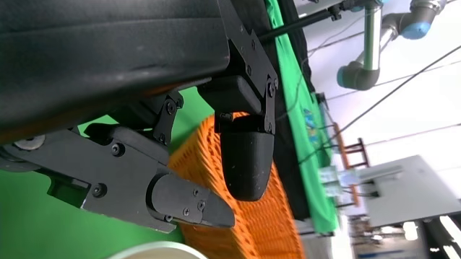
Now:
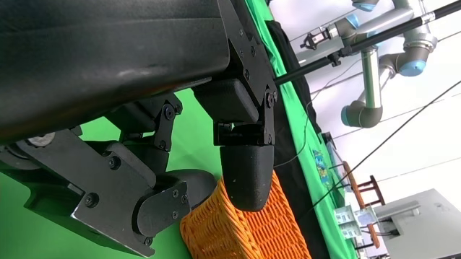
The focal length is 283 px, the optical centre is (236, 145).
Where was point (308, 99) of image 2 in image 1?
[304, 55]
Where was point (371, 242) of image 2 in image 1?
[352, 201]
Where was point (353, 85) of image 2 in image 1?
[353, 45]
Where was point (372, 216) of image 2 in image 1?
[355, 177]
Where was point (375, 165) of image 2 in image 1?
[365, 127]
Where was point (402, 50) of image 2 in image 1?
[408, 10]
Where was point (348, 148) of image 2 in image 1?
[340, 108]
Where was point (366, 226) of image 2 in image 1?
[348, 187]
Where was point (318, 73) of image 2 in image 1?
[317, 29]
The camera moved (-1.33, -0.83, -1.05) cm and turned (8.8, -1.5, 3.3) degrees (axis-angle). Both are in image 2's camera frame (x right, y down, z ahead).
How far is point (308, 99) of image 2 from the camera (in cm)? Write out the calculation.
In image 1: (304, 55)
Lens distortion: small
With the camera's turn undone = (304, 55) rotated by (-8.8, 1.5, -3.3) degrees = (305, 97)
Disparity in x = 305 − 308 = -3 px, too small to triangulate
Depth ≈ 119.0 cm
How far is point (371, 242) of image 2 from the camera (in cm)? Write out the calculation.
In image 1: (352, 201)
Lens distortion: small
With the camera's turn undone = (352, 201) rotated by (-8.8, 1.5, -3.3) degrees = (370, 241)
Disparity in x = 370 − 371 = -1 px, too small to triangulate
Depth ≈ 104.6 cm
